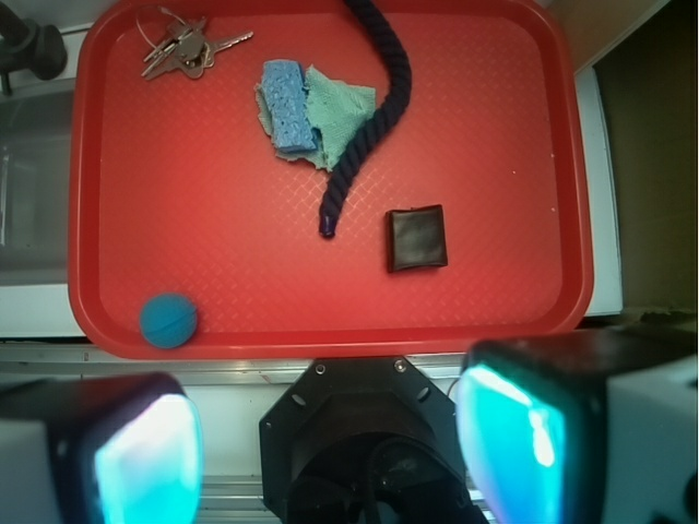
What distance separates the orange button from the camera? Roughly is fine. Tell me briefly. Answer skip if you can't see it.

skip

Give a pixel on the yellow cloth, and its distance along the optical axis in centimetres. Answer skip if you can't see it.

skip

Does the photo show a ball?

Yes.

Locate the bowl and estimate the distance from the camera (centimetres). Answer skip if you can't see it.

skip

